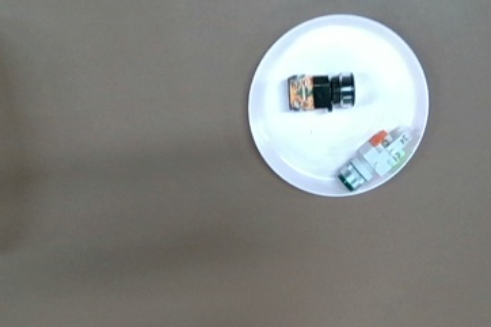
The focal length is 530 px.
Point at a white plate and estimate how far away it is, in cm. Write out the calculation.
Pixel: (307, 145)
Endpoints: (338, 15), (338, 196)
Size in pixels = 196 - 15 = 181 px
Actual size ≈ 18.5 cm
Distance from the camera = focal length · actual size / size in pixels = 530 · 18.5 / 181 = 54.2 cm
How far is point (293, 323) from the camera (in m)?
0.618
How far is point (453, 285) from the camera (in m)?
0.603
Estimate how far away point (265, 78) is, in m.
0.543
